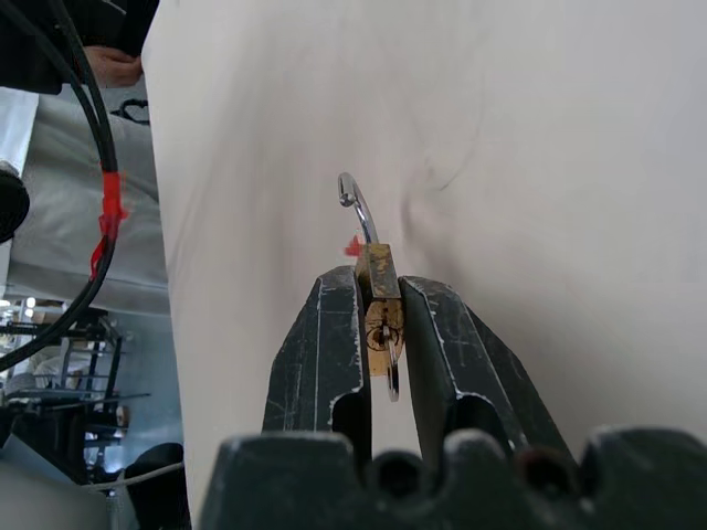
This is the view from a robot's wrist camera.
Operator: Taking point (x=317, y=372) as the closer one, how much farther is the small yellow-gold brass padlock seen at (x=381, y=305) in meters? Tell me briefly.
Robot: My estimate is 0.031 metres.
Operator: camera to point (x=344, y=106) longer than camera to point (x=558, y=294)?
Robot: Yes.
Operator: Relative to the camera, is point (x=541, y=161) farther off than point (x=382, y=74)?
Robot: No.
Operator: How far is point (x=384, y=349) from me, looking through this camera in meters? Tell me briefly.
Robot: Depth: 0.102 metres.
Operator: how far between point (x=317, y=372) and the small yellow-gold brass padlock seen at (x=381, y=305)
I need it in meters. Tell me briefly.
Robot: It's about 0.034 metres.
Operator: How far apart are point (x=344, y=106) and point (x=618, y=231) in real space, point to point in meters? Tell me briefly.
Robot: Best guess: 0.116 metres.
